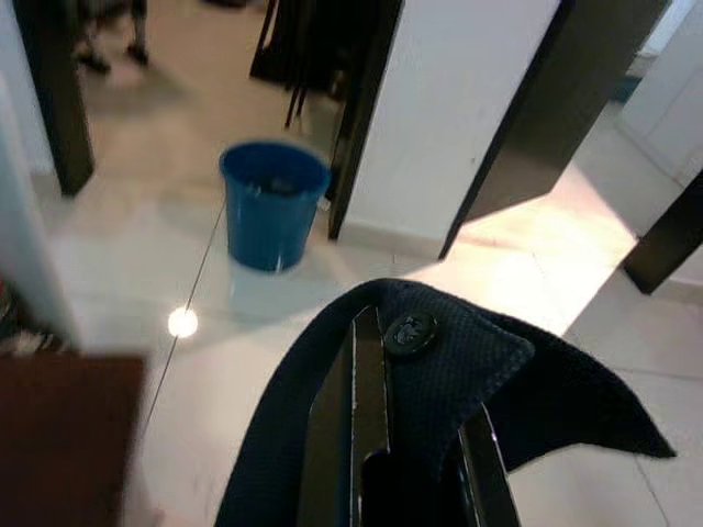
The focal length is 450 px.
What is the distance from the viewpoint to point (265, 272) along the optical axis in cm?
113.4

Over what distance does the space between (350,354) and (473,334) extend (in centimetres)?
2.2

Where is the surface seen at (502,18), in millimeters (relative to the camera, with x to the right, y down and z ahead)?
(300, -503, 930)

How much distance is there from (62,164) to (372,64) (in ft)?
2.57

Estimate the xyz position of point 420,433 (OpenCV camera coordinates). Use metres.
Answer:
(0.009, 0.026, 0.068)

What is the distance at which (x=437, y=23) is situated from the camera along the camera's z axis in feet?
3.04

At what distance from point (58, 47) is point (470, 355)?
1239 mm

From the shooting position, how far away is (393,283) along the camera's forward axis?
0.351 feet

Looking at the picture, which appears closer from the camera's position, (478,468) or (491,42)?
(478,468)

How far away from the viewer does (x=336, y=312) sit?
123mm

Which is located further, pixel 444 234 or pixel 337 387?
pixel 444 234

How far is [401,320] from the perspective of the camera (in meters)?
0.09

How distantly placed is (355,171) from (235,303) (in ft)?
1.44

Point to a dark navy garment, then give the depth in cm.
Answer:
(461, 363), 7.1 cm

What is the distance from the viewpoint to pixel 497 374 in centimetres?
6.7

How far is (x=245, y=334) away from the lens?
0.98 m

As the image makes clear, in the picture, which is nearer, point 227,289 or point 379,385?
point 379,385

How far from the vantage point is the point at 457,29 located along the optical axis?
3.072 ft
